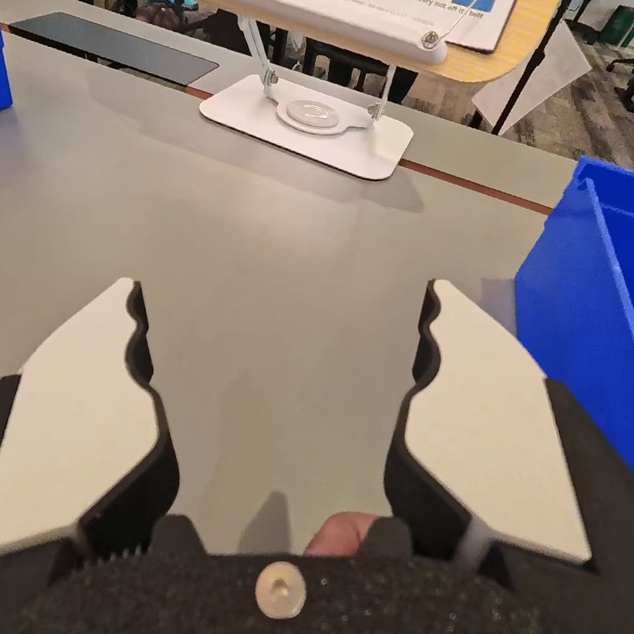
Can you tell how far the surface at x=448, y=94 is from the camera? Tell me briefly. Roughly 286.0 centimetres.
Can you tell how far the white stand at pixel x=305, y=125 is from the camera? Tell me briefly. Roughly 45.4 centimetres.
Can you tell how far the bare grey table at pixel x=220, y=267 is from the camera? Tell me briefly. Roughly 29.2 centimetres.
Can you tell how far the surface at x=265, y=581 is from the camera? Tell me briefly. Roughly 5.1 centimetres.
Can you tell how far the surface at x=516, y=60 is from the camera? Tell me briefly. Roughly 32.3 centimetres.
